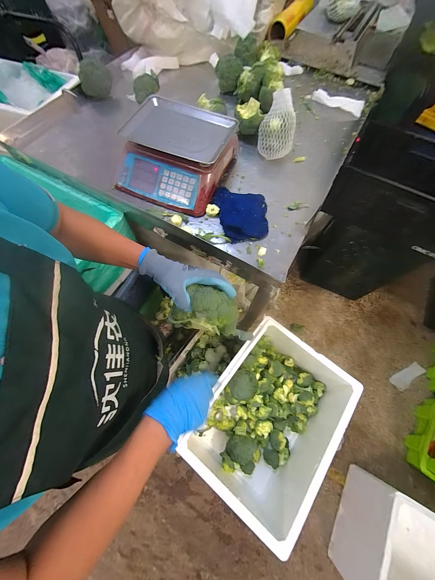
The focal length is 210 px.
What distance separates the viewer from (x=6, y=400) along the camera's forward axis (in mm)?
180

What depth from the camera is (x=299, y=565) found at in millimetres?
950

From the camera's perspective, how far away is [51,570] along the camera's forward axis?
0.695 feet

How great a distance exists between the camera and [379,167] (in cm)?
106.1

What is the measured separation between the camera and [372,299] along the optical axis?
1447 millimetres

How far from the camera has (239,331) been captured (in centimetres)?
49.6

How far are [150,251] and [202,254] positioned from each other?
265mm

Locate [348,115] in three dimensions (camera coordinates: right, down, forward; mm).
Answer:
(554, -735, 894)

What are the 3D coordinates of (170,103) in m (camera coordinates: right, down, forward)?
(-0.161, -0.637, 0.726)

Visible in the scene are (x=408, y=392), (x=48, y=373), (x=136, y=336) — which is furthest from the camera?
(x=408, y=392)

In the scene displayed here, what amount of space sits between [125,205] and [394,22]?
194.0cm

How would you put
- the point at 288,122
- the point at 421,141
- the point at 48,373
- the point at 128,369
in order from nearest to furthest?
the point at 48,373 < the point at 128,369 < the point at 288,122 < the point at 421,141

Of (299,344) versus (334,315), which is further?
(334,315)

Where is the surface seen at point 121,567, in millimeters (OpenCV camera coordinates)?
(-421, 1213, 925)

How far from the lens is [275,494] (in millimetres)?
752

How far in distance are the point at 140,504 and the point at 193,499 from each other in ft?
0.817

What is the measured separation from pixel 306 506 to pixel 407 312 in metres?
1.367

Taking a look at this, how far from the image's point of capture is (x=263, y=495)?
0.759 meters

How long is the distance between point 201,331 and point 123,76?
48.76 inches

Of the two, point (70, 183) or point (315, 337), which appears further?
point (315, 337)

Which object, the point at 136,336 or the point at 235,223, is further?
the point at 235,223

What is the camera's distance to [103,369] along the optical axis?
0.300 metres

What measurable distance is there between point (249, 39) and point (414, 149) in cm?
84.9
